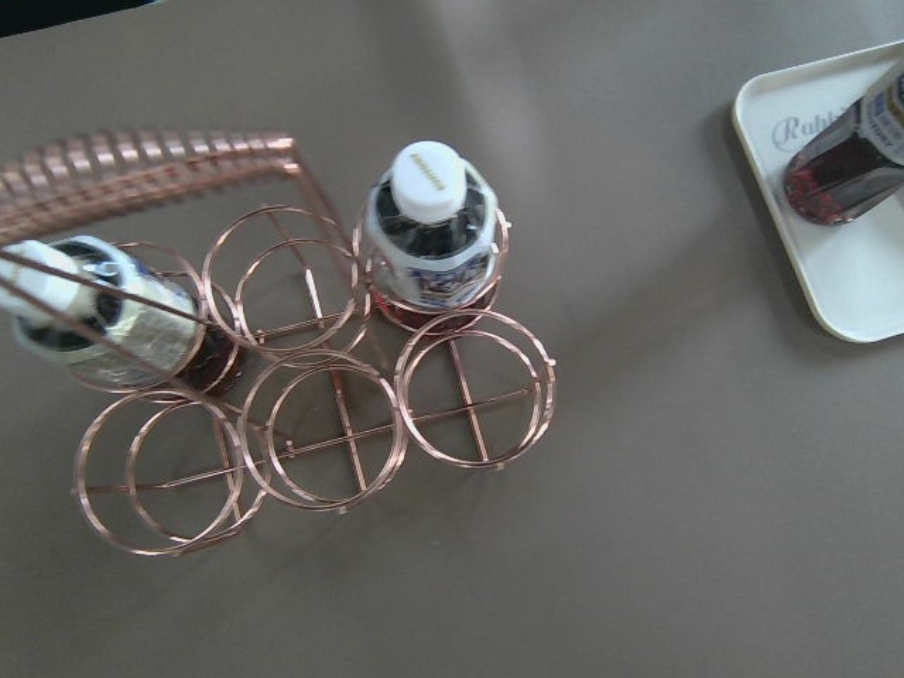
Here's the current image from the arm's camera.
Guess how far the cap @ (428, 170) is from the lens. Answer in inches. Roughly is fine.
11
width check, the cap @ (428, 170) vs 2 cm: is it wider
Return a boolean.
True
